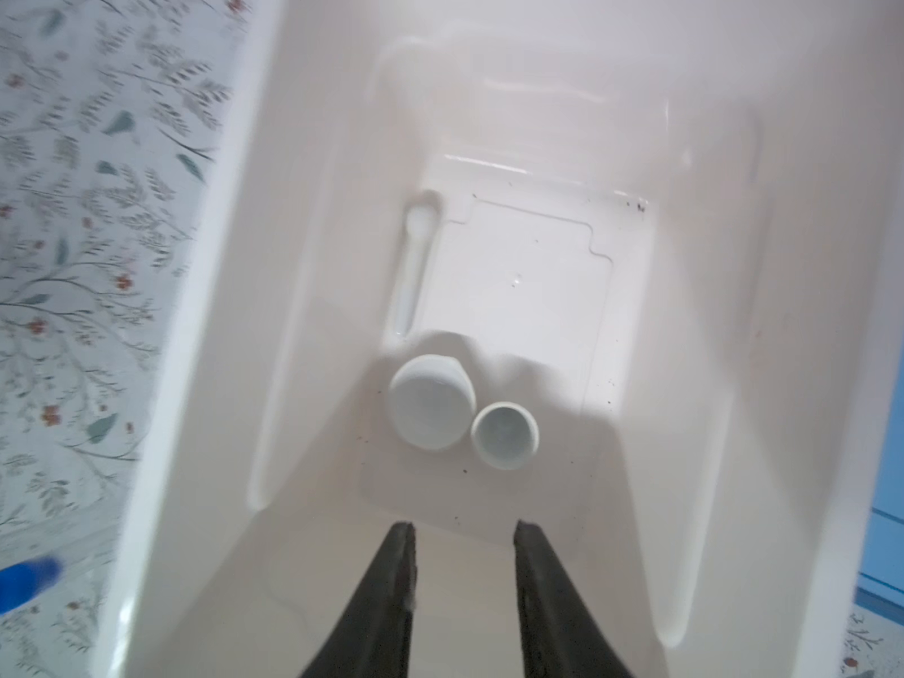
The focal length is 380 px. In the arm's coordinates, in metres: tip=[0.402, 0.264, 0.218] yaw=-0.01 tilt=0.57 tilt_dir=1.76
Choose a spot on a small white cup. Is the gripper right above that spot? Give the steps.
Small white cup: at (505, 417)
Spot straight below the gripper: (493, 422)
Error right in the picture ≈ 0.010 m
Error up in the picture ≈ 0.008 m
Picture right, in the arm's axes = (cos(yaw), sin(yaw)) = (cos(-0.01), sin(-0.01)) = (1.000, -0.010)
Picture up, in the arm's axes = (-sin(yaw), cos(yaw)) = (0.010, 1.000)
Move = error right * picture right + error up * picture up = 0.010 * (1.000, -0.010) + 0.008 * (0.010, 1.000) = (0.010, 0.008) m
New position = tip + move = (0.402, 0.264) + (0.010, 0.008) = (0.412, 0.272) m
Length of the move = sqrt(0.010^2 + 0.008^2) = 0.013 m
Lined up (within 0.02 m)? 0.013 < 0.02, so yes
